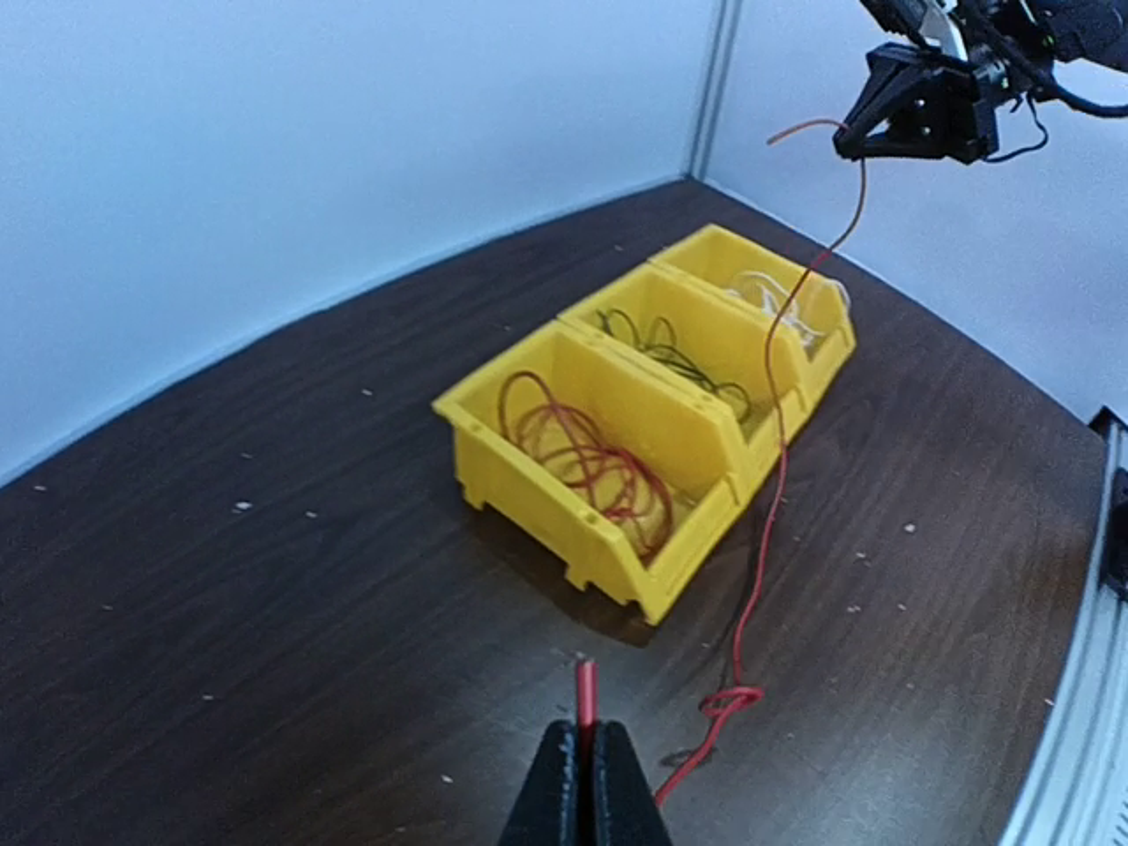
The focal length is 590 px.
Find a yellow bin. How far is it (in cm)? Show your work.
Location: (682, 432)
Opposite edges: (478, 370), (714, 542)
Apparent span = √((714 − 478)² + (542 − 370)²) = 292 px
Actual span ≈ 18.4 cm
Depth = focal length × actual span / apparent span = 590 × 18.4 / 292 = 37.2 cm
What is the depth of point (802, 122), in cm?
71.1
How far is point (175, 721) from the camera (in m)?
0.27
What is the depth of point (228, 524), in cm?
36.3
